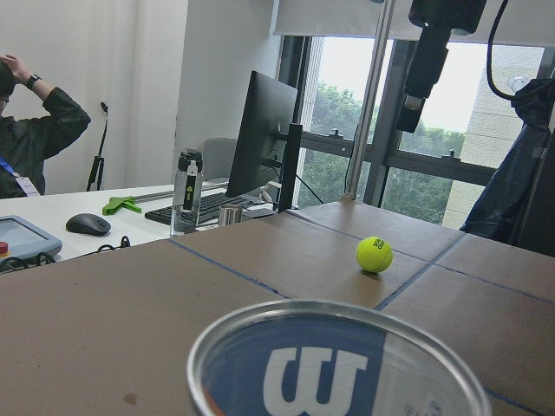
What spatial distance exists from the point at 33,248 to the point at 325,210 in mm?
762

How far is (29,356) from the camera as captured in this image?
399mm

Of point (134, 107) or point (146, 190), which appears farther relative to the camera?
point (134, 107)

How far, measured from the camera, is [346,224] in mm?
1088

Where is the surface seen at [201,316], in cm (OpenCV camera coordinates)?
(-9.8, 13.7, 52.0)

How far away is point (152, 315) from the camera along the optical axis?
0.51m

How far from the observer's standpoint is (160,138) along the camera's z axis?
2.43 meters

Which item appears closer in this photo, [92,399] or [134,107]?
[92,399]

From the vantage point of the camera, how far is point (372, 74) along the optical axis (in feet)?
4.25

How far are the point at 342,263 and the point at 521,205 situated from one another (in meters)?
1.74

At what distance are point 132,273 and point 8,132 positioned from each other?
3.827ft

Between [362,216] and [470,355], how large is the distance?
0.71 m

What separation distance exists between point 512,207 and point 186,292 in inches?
81.59

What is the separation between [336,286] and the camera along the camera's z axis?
2.242 feet

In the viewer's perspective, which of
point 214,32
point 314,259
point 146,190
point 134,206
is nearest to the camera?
point 314,259

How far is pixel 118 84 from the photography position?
246.4 centimetres

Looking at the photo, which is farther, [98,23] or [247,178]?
[98,23]

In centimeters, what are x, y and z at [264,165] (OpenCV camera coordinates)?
(-4.2, -13.8, 123.1)

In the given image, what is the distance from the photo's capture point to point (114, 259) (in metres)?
0.65

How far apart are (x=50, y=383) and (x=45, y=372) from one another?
1.9 centimetres

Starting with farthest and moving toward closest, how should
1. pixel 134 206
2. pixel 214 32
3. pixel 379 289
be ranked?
pixel 214 32
pixel 134 206
pixel 379 289

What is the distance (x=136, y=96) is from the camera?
8.189 feet

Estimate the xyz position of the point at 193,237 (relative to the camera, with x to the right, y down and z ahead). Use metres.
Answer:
(-0.169, 0.054, 0.809)
